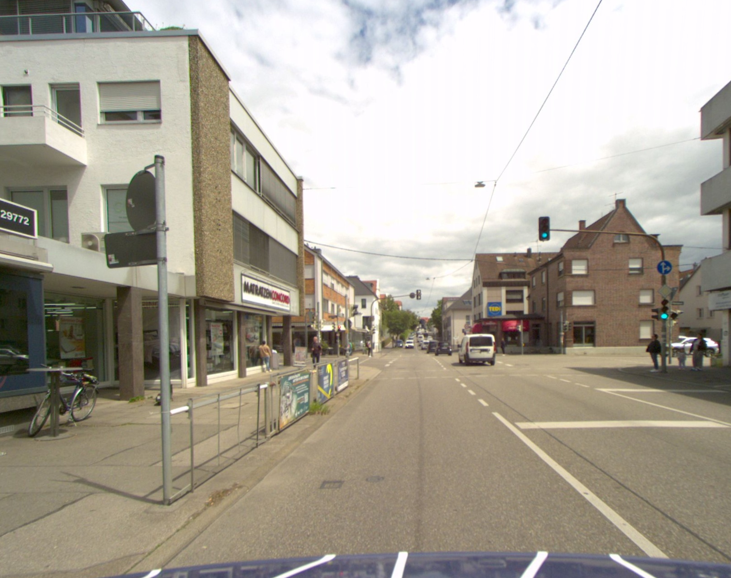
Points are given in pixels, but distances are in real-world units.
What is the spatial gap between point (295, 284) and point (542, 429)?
1883cm

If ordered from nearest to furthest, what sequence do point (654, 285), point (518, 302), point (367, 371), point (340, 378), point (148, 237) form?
1. point (148, 237)
2. point (340, 378)
3. point (367, 371)
4. point (654, 285)
5. point (518, 302)

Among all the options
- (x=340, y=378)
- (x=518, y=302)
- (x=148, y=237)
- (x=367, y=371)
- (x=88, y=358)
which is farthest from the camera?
(x=518, y=302)

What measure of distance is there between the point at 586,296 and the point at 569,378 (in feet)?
83.3

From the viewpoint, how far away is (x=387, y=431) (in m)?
7.47

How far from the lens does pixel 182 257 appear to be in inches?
528

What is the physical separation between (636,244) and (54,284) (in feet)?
139

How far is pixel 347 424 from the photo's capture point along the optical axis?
8.30 meters

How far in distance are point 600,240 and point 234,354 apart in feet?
115

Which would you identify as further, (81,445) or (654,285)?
(654,285)

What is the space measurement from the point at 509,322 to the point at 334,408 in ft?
125

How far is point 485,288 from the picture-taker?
2382 inches

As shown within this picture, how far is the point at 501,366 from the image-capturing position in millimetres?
22635

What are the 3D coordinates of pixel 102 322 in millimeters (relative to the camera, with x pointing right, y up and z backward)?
(-8032, -1138, -13643)

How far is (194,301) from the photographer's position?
13409 mm

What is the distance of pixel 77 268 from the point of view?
938 cm

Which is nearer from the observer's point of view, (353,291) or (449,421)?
(449,421)

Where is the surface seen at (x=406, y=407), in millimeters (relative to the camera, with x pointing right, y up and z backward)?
(1078, -2979, -9954)

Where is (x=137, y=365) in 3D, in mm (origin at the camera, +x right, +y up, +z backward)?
(-5647, -2000, -10820)

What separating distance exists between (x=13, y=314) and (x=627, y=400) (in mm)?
12867

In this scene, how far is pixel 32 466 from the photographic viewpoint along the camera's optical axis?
19.1ft

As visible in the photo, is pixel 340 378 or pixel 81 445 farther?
pixel 340 378

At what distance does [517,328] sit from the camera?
43.5m
